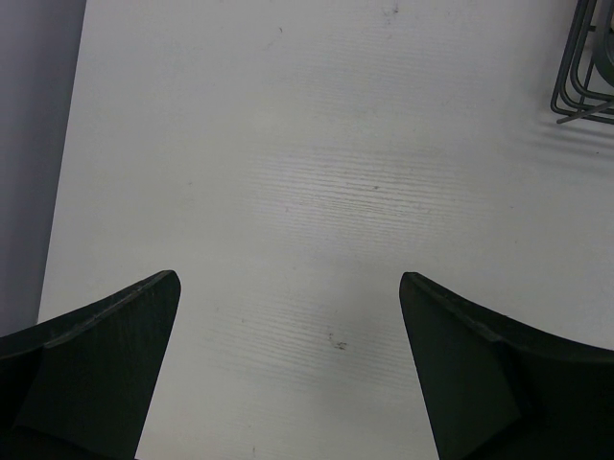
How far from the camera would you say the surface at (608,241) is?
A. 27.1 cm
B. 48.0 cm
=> A
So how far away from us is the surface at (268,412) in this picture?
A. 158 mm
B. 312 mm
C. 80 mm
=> B
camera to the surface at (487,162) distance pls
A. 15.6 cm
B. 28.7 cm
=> B
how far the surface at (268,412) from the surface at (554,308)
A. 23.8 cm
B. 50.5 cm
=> A
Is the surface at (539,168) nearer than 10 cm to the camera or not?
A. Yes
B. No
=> B
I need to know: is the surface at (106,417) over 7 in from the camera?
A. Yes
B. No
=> B
